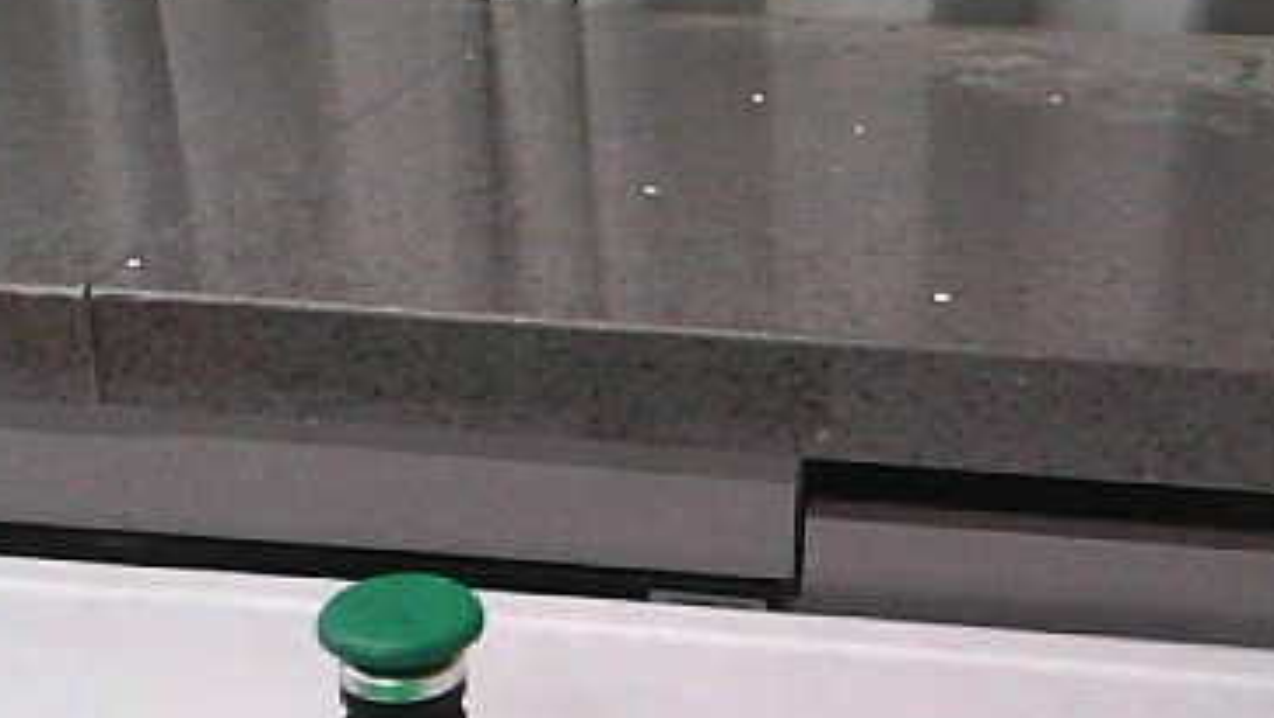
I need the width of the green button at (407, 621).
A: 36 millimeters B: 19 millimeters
A
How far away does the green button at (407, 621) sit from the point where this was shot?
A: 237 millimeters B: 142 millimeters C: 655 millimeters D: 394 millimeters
D
